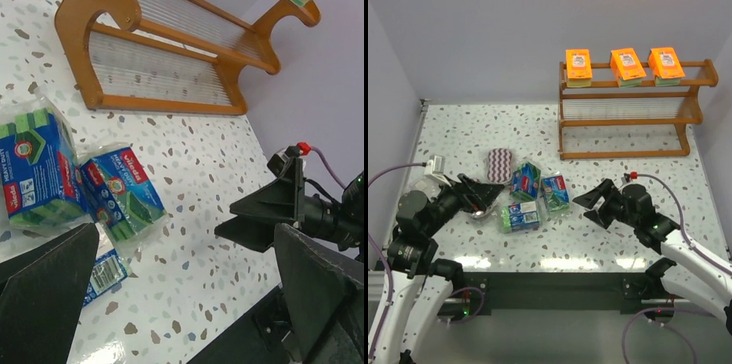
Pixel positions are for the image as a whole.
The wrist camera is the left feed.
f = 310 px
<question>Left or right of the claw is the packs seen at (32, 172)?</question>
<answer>left</answer>
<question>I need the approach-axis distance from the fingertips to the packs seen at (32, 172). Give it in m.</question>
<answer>0.136 m</answer>
